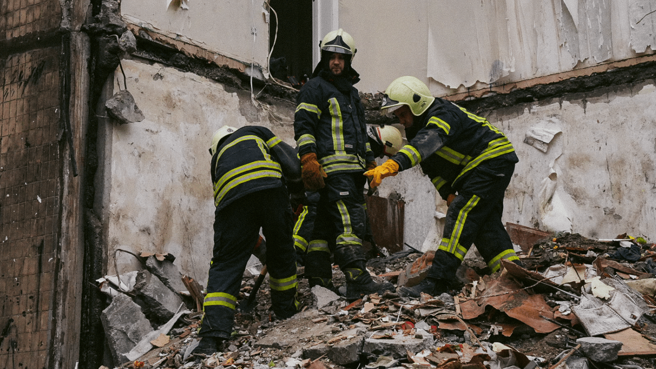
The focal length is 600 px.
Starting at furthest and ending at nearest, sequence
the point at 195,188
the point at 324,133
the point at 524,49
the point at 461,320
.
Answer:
1. the point at 524,49
2. the point at 195,188
3. the point at 324,133
4. the point at 461,320

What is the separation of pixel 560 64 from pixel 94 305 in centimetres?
542

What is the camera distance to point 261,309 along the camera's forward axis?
4.84m

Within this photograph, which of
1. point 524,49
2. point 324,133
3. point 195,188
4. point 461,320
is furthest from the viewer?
point 524,49

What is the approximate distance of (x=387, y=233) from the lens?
22.9ft

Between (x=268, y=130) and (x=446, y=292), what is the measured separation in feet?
5.96

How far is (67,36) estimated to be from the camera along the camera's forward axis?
4992 mm

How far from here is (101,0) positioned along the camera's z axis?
16.7ft

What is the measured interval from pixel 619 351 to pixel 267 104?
4.33 metres

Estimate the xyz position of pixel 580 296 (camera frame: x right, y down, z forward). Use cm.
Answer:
(166, 74, 396)

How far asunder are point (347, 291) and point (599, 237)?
334 cm

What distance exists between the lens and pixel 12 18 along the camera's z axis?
5438mm

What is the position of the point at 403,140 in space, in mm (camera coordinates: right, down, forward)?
(944, -554, 7496)

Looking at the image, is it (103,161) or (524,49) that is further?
(524,49)

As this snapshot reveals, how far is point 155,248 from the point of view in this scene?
17.1 feet

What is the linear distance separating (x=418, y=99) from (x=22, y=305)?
11.6 ft

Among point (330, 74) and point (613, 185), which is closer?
point (330, 74)

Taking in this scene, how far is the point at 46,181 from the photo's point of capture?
491 cm

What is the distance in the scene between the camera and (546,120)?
6805 millimetres

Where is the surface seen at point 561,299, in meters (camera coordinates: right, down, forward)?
(1.57, 0.77, 4.03)

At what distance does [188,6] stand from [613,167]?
465 cm

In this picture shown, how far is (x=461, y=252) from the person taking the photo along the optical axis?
4.44 meters
